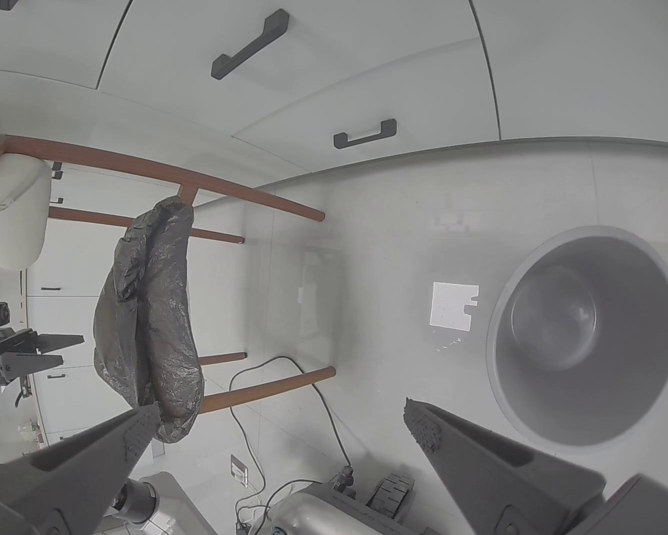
| real distance the spot at pixel column 323, row 437 to the spot at pixel column 123, row 165 | 0.774 m |
| nearer the camera, the spot at pixel column 123, row 165 or the spot at pixel column 399, row 348 | the spot at pixel column 123, row 165 |
| camera-to-spot at pixel column 391, row 168 distance | 0.590 m |
| the spot at pixel column 351, row 241 range from camera | 0.645 m |
| sensor-to-spot at pixel column 323, row 437 distance | 0.644 m |
